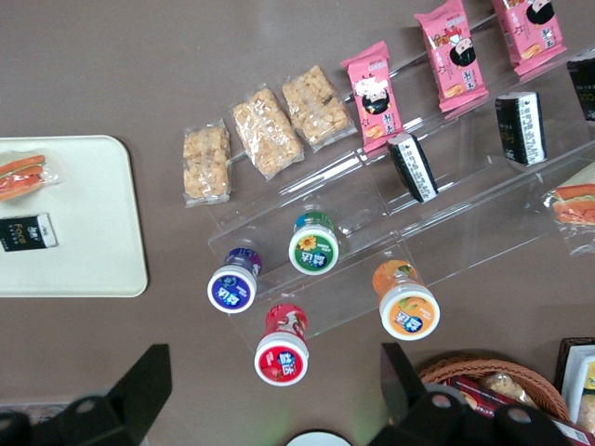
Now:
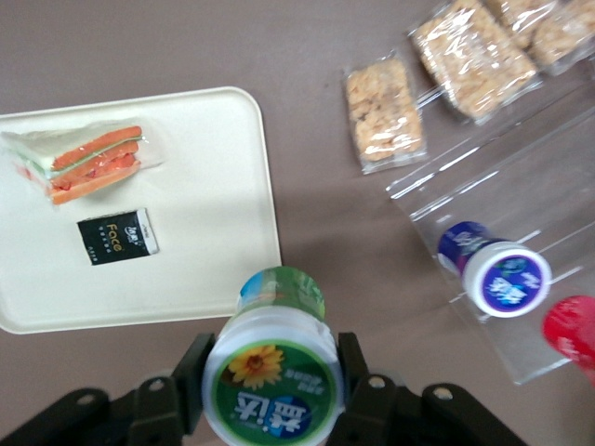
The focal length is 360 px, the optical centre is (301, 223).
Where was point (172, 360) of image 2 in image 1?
[68, 327]
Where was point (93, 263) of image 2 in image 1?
[5, 250]
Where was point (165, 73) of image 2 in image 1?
[62, 120]
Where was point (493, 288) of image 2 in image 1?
[219, 293]
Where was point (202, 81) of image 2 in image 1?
[88, 128]
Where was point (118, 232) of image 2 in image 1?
[23, 230]
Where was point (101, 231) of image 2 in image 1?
[11, 228]
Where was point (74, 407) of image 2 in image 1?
on the gripper
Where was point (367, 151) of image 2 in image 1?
[188, 192]
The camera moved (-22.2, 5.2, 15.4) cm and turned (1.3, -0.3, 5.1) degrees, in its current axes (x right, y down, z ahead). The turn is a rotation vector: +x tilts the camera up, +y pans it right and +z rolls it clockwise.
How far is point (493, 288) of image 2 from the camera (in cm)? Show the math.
Same point in image 1: (219, 293)
Lens distortion: small
Without the rotation = (219, 293) rotated by (-1.3, 0.3, -5.1) degrees = (228, 308)
Disparity in x = 228 − 493 = -265 px
Pixels from centre = 228 − 301 = -73 px
Depth = (focal length × move right − pixels from centre × move ahead) / disparity = (360 × (-22.2) − (-73) × 15.4) / (-265) = (-7992 − (-1124.2)) / (-265) = -6867.8 / (-265) = 25.9 cm
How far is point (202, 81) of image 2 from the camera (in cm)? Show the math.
Same point in image 1: (88, 128)
Lens distortion: small
Without the rotation = (88, 128) rotated by (-1.3, 0.3, -5.1) degrees = (84, 156)
Disparity in x = 84 − 202 = -118 px
Pixels from centre = 84 − 301 = -217 px
Depth = (focal length × move right − pixels from centre × move ahead) / disparity = (360 × (-22.2) − (-217) × 15.4) / (-118) = (-7992 − (-3341.8)) / (-118) = -4650.2 / (-118) = 39.4 cm
